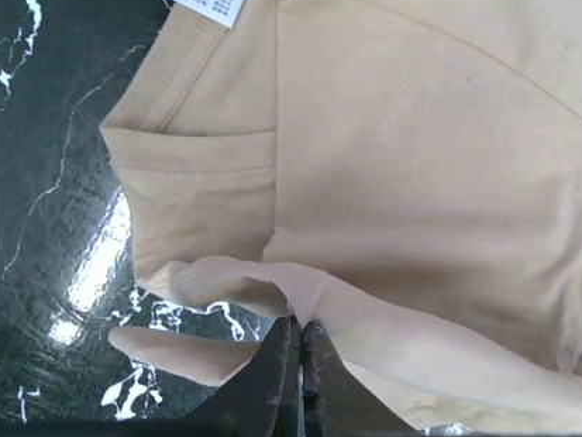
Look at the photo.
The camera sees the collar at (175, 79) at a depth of 0.258m.
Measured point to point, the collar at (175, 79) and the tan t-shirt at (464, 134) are 0.137m apart.
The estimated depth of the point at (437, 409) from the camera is 0.263m.
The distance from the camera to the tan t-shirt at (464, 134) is 0.262m.
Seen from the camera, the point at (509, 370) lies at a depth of 0.228m.
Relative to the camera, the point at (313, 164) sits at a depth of 0.262m.
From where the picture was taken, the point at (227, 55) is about 0.257m away.
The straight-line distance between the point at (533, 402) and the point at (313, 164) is 0.149m.
